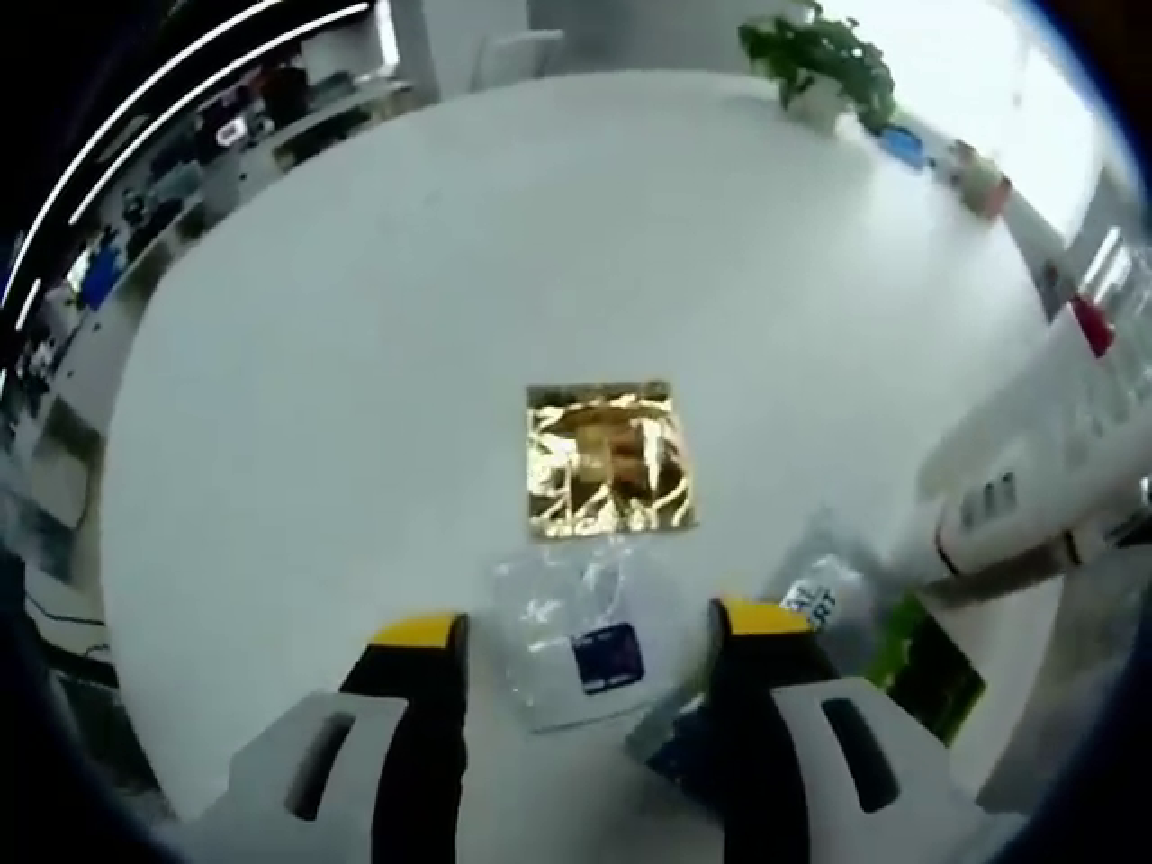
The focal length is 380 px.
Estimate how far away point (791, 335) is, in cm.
18.0
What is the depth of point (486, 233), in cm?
23.3
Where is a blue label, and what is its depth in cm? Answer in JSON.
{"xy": [585, 652], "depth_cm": 11.3}
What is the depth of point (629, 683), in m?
0.11
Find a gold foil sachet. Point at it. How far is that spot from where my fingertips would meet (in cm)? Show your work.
Where the fingertips would meet: at (577, 577), depth ≈ 12.4 cm
Gold foil sachet: at (609, 458), depth ≈ 14.8 cm
Ahead = object depth - fingertip depth = 14.8 - 12.4 = 2.4 cm
Right of the fingertips ≈ 1.2 cm
Down from the fingertips ≈ -4.0 cm
Distance = √(ahead² + right² + down²) = √(2.4² + 1.2² + (-4.0)²) = 4.8 cm
